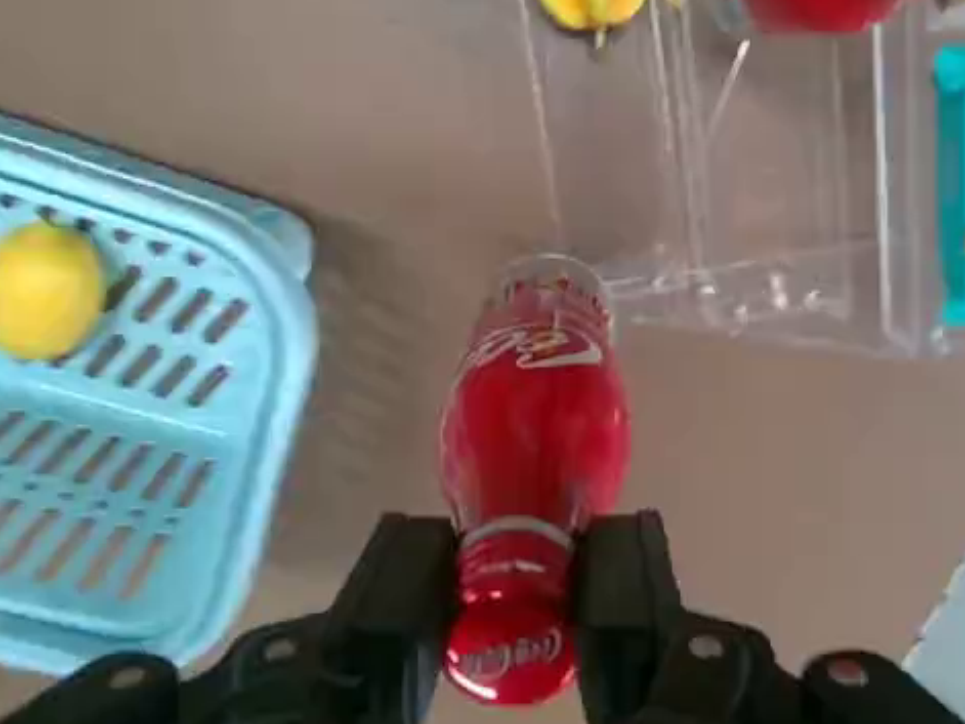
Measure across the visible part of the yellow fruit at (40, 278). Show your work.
Real size ~ 8.0 cm
Opposite edges: (40, 220), (40, 359)
Size in pixels = 359 - 220 = 139 px
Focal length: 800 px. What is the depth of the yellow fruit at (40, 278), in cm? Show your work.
Distance from the camera = focal length * real size / size in pixels = 800 * 8.0 / 139 = 46.0 cm
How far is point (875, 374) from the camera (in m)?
0.556
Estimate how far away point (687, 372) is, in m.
0.542
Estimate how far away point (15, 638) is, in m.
0.357
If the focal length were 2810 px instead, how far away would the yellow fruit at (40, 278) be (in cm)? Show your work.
Distance from the camera = focal length * real size / size in pixels = 2810 * 8.0 / 139 = 161.7 cm
